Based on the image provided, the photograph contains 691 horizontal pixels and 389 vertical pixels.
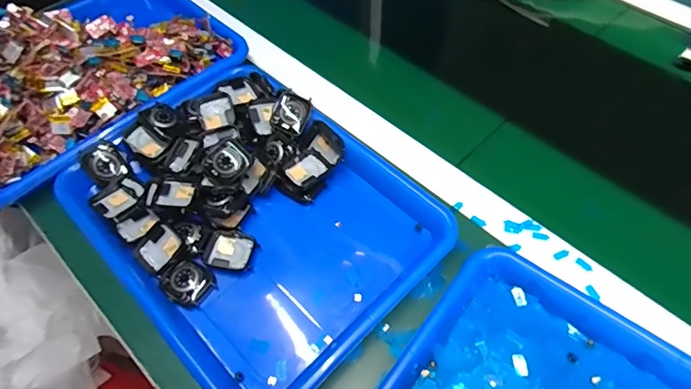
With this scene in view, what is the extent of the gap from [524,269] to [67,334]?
0.540 metres

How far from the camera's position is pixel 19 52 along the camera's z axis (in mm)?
505

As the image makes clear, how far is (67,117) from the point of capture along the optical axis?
487 mm

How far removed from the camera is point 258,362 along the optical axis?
36.8 centimetres

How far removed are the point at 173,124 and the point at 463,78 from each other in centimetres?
80.6

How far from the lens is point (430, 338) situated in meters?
0.351

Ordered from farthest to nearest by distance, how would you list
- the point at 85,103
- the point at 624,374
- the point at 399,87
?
1. the point at 399,87
2. the point at 85,103
3. the point at 624,374

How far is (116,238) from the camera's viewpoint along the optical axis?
425 mm

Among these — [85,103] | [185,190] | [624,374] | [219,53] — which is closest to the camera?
[624,374]

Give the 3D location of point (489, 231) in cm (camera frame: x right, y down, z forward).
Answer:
(13.9, 3.6, 42.4)

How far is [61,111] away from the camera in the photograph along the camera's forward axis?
19.13 inches

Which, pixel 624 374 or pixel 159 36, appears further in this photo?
pixel 159 36

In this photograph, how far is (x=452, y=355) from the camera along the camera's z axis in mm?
355

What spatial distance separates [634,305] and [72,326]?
2.039 ft

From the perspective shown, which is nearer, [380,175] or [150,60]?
[380,175]

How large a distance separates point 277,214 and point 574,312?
281 millimetres

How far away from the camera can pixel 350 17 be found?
3.208ft

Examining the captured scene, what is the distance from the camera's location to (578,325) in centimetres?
36.1

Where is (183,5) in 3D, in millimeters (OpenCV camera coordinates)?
(-231, -269, 656)

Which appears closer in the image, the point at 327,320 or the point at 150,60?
the point at 327,320

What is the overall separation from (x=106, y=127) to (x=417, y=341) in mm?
381

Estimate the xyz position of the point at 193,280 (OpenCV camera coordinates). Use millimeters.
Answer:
(-134, 77, 397)

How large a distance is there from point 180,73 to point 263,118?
0.124 meters
